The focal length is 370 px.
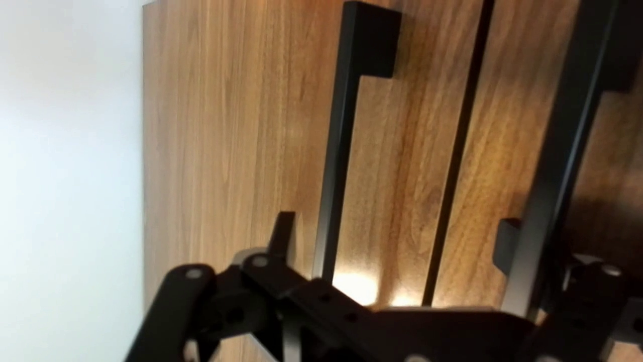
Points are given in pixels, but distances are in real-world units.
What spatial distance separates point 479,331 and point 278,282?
0.053 m

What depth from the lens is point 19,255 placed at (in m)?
0.606

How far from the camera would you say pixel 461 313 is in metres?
0.094

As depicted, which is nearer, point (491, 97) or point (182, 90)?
point (491, 97)

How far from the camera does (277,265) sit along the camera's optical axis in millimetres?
113

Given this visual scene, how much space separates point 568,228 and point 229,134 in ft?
0.989

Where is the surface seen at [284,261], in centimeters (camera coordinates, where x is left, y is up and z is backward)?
(1.3, -2.6, -12.0)

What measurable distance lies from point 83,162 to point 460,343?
69.0cm

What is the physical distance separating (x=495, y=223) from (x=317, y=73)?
0.151 meters

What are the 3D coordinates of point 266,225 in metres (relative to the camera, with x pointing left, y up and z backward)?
(0.050, -0.038, -0.323)

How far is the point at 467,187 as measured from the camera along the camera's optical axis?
0.174 meters

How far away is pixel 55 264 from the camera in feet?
2.091

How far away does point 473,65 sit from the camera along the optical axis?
16.7 cm

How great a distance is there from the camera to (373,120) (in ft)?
0.710

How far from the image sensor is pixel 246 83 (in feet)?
1.090

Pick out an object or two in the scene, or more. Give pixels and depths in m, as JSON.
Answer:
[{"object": "black bar handle", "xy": [557, 151], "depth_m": 0.113}]

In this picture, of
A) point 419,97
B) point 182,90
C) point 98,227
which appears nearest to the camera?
point 419,97

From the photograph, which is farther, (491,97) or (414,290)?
(414,290)
